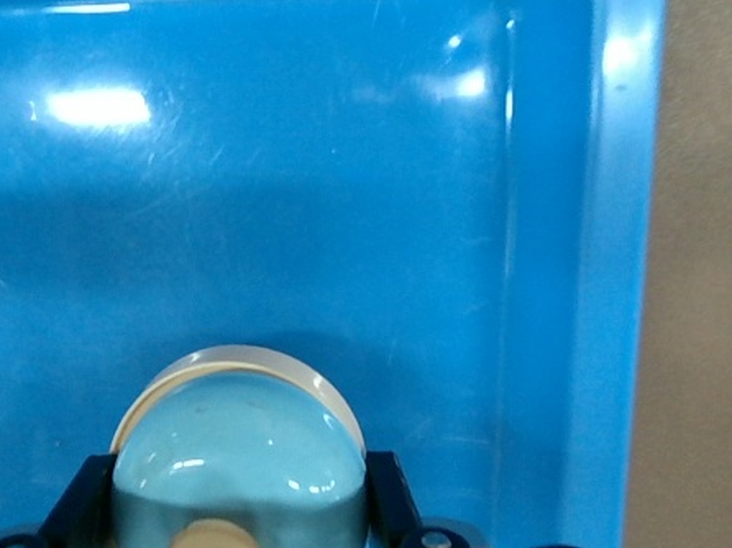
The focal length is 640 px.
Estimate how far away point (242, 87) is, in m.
0.171
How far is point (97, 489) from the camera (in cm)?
13.7
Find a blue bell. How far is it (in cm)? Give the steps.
Location: (240, 496)
Edge pixels: (112, 492), (365, 492)
Size in the image = 365 - 112 = 253 px
Actual size ≈ 5.6 cm
Distance from the camera = focal length × actual size / size in the image = 640 × 5.6 / 253 = 14.2 cm
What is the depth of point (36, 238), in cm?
18.8
